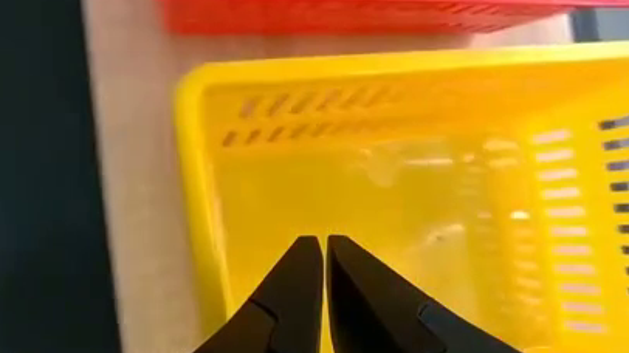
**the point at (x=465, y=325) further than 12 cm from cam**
no

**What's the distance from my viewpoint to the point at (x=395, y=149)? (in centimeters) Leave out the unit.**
19.8

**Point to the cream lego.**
not in frame

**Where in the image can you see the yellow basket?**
(x=459, y=195)

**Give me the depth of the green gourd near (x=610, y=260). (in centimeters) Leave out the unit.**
green gourd not found

